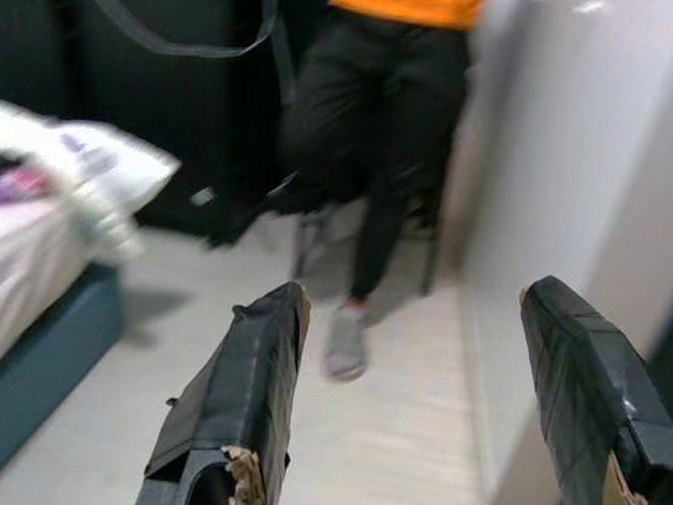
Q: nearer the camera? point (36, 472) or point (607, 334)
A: point (607, 334)
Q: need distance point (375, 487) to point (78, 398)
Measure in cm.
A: 65.1
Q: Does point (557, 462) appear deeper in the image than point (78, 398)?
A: No
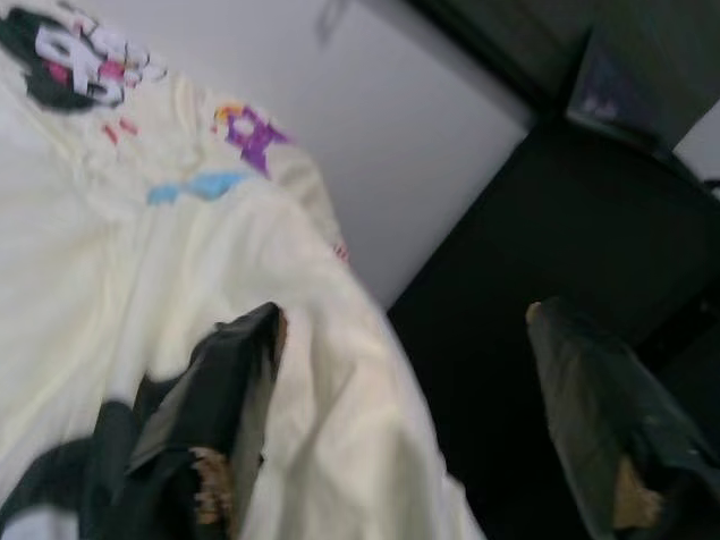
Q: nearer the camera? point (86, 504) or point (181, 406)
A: point (181, 406)
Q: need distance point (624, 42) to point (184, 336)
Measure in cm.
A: 107.3
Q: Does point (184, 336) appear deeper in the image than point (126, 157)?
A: No
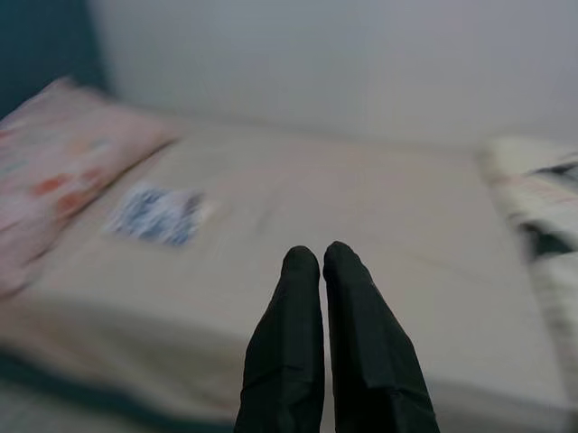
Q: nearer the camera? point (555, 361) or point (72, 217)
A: point (555, 361)
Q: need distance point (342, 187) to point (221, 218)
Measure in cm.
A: 32.5
